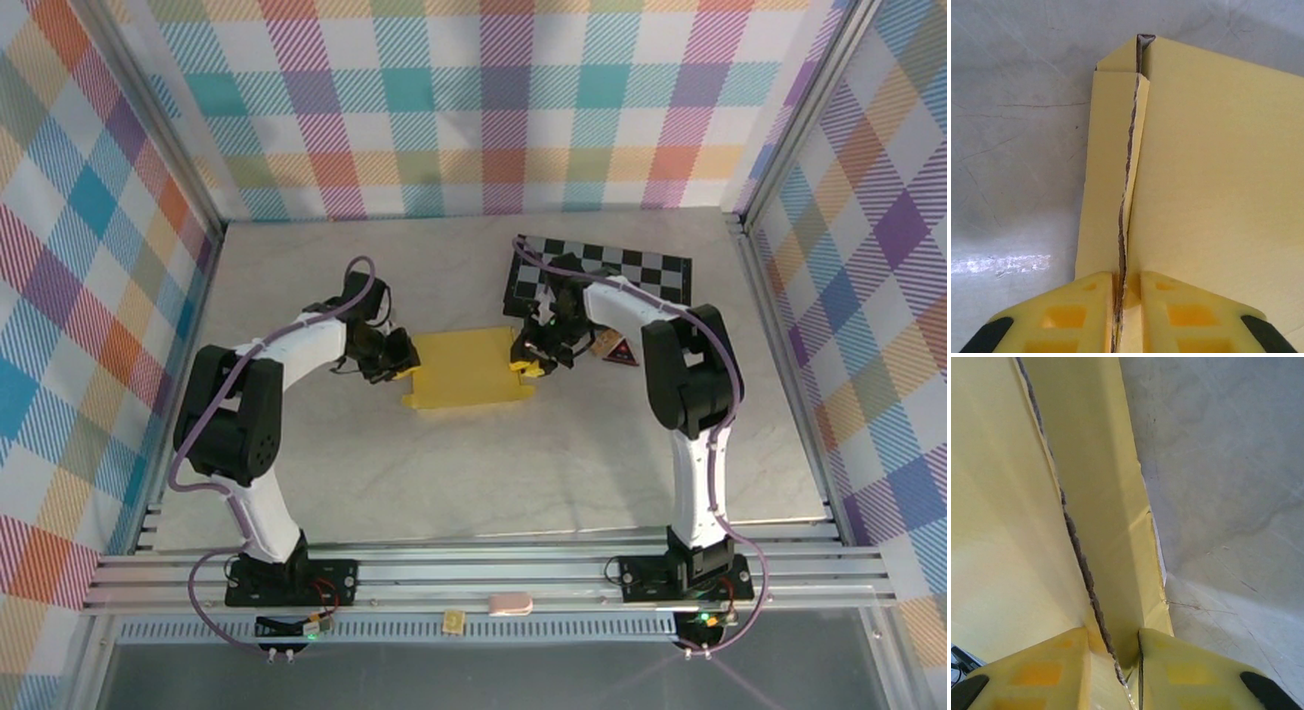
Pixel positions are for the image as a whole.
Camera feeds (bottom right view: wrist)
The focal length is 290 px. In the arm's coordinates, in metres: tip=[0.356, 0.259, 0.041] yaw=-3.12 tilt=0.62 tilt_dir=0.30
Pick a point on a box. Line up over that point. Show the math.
Box: pixel (973, 504)
Spot straight below the gripper: (1113, 643)
Error right in the picture ≈ -0.079 m
Error up in the picture ≈ 0.023 m
Picture right, in the arm's axes = (cos(yaw), sin(yaw)) = (cos(-3.12), sin(-3.12)) = (-1.000, -0.022)
Picture up, in the arm's axes = (-sin(yaw), cos(yaw)) = (0.022, -1.000)
Move = error right × picture right + error up × picture up = -0.079 × (-1.000, -0.022) + 0.023 × (0.022, -1.000) = (0.080, -0.021) m
Goal = tip + move = (0.356, 0.259) + (0.080, -0.021) = (0.436, 0.238) m
Length of the move = √(0.080² + (-0.021)²) = 0.083 m
Already lined up (within 0.02 m)? 0.083 ≥ 0.02, so no
